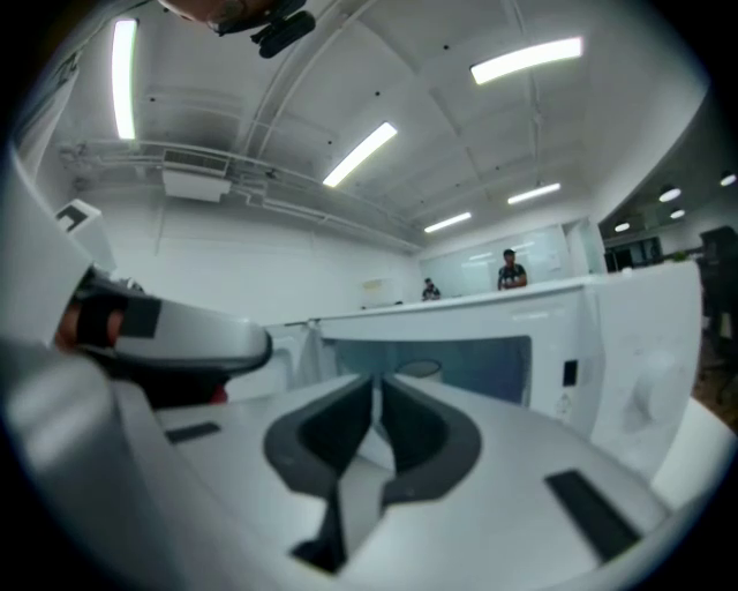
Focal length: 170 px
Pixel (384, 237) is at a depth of 4.48 m.
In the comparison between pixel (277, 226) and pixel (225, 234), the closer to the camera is pixel (225, 234).
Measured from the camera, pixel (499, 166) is 2.88 m away.
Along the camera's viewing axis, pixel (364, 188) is 3.73 m out.
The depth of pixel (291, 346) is 0.25 m.
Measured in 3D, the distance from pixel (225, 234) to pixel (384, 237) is 3.55 m.
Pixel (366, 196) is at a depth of 4.03 m.
